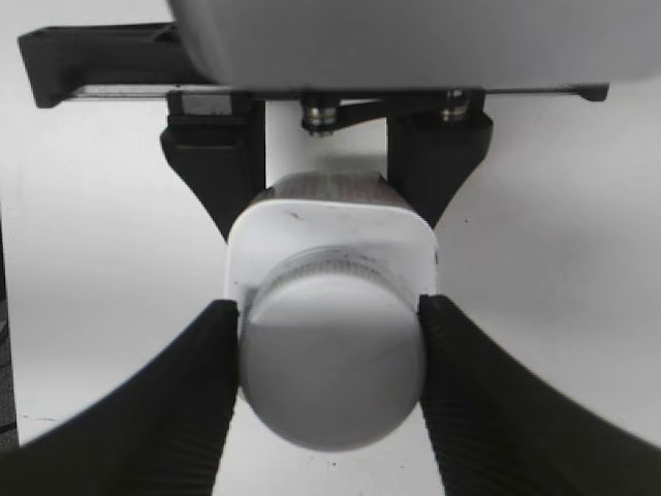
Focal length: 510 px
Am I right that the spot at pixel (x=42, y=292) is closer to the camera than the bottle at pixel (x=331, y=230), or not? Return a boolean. false
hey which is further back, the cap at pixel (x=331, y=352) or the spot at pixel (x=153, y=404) Looks like the cap at pixel (x=331, y=352).
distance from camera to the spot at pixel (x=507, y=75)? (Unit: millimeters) 68 millimeters or so.
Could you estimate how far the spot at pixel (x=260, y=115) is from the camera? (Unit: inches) Its depth is about 6.5 inches.
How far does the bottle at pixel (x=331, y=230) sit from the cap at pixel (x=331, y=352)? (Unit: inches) Straight line: 1.4 inches.
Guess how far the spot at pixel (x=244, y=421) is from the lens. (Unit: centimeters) The depth is 24.5 centimeters.
